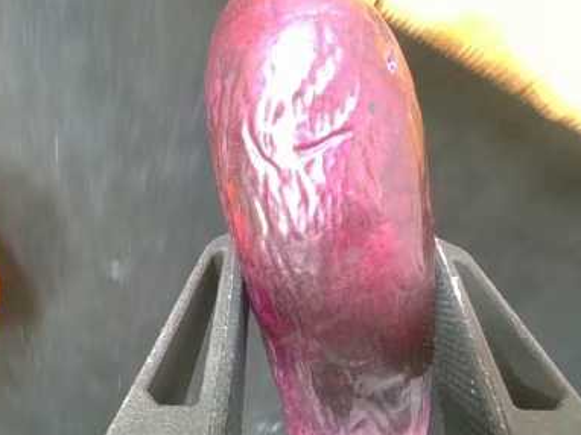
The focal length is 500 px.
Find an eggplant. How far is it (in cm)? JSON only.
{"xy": [324, 224], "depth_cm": 8.9}
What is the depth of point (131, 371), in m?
0.214
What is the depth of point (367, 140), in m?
0.085
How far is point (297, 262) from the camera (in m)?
0.093
